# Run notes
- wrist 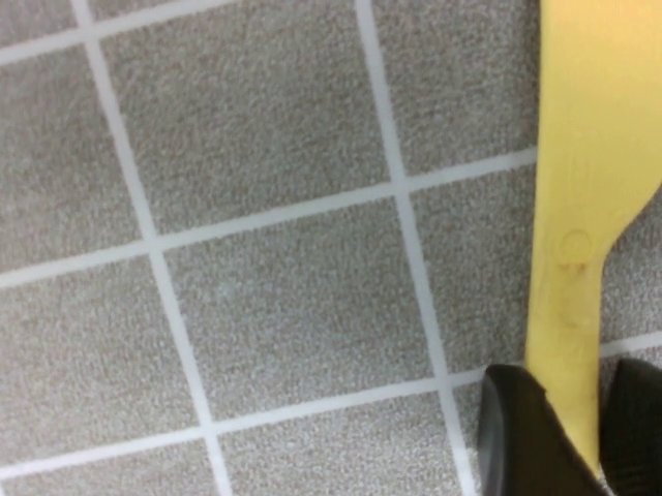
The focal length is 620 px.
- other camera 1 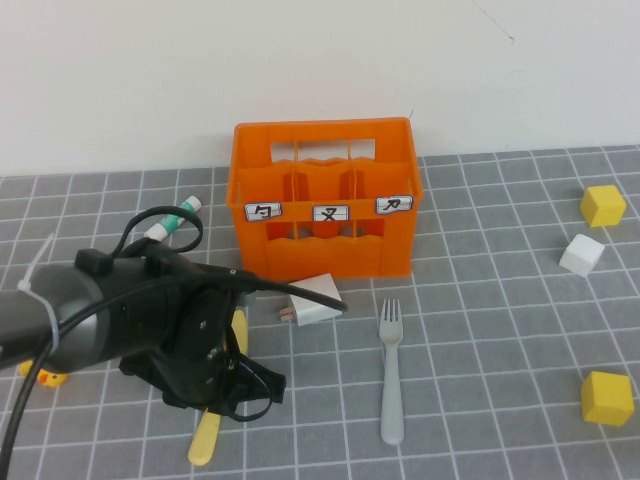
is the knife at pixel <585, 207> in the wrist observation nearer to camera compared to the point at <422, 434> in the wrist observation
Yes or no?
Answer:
yes
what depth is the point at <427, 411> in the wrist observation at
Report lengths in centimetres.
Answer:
12.3 centimeters
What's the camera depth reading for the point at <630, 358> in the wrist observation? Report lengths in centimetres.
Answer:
11.3 centimeters
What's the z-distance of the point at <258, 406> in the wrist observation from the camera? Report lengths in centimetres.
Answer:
12.6 centimeters
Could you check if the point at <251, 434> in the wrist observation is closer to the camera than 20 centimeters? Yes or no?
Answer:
yes
